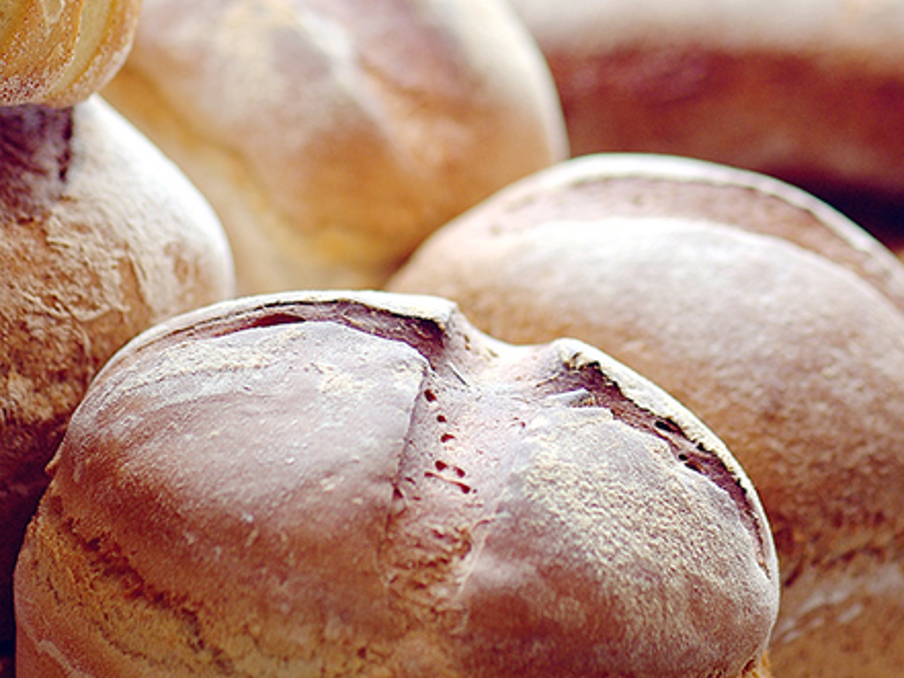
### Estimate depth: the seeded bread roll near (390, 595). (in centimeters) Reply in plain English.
Depth: 70.4 cm.

